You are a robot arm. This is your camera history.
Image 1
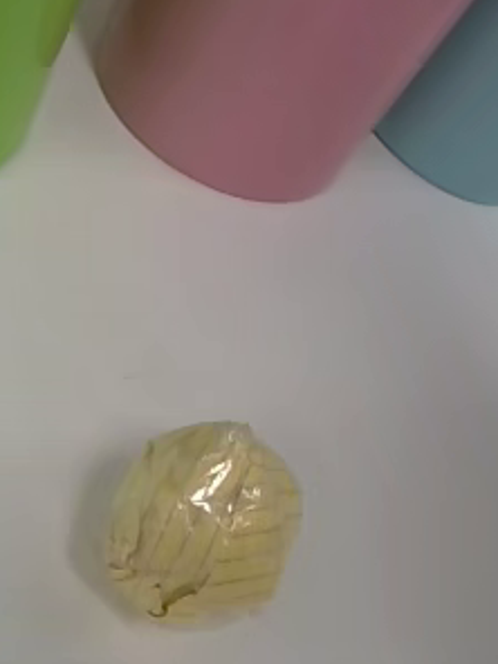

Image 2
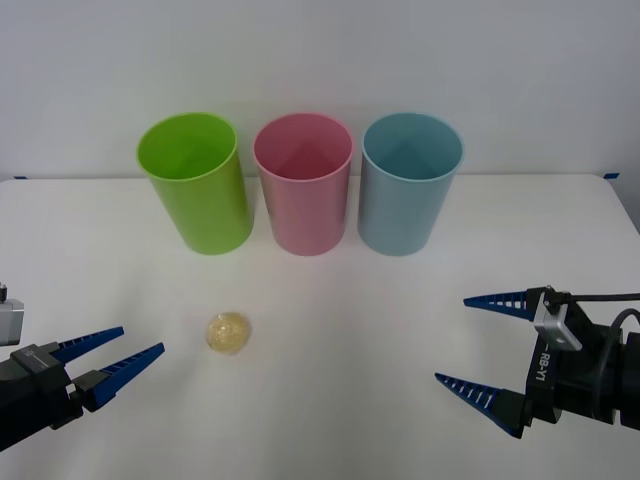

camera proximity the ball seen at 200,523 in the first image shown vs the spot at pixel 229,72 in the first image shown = The ball seen at 200,523 in the first image shown.
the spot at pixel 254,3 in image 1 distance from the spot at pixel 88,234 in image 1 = 12 cm.
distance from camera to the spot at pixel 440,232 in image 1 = 52 cm.
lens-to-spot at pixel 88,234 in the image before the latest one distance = 40 cm.
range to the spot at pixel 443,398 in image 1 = 44 cm.
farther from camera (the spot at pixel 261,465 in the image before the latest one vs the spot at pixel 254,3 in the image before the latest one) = The spot at pixel 254,3 in the image before the latest one.
